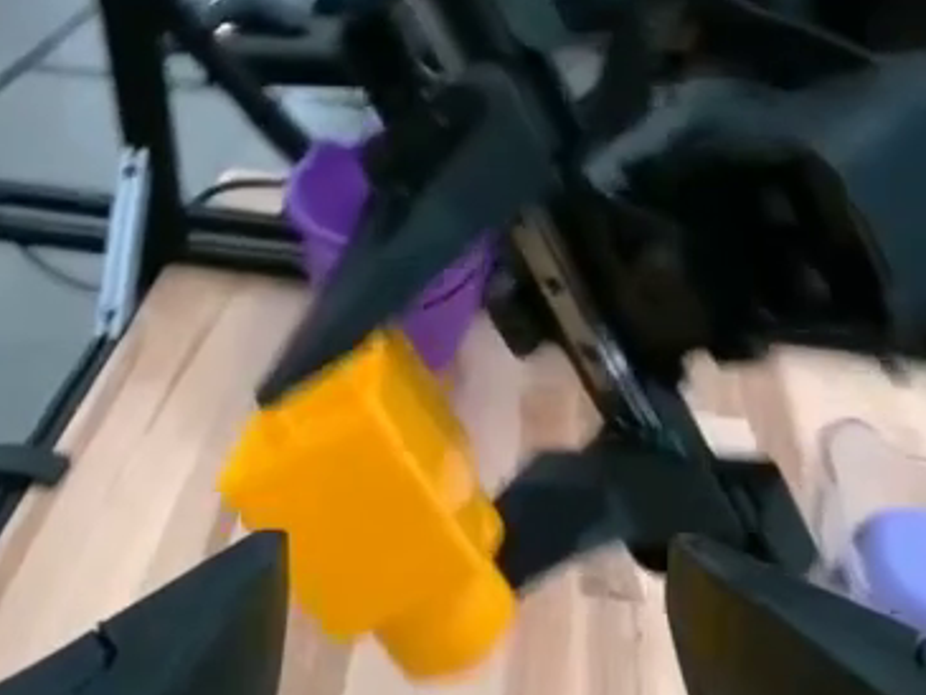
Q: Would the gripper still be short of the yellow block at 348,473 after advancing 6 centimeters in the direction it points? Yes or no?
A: no
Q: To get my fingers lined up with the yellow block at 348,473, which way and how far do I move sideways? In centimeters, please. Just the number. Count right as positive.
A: -2
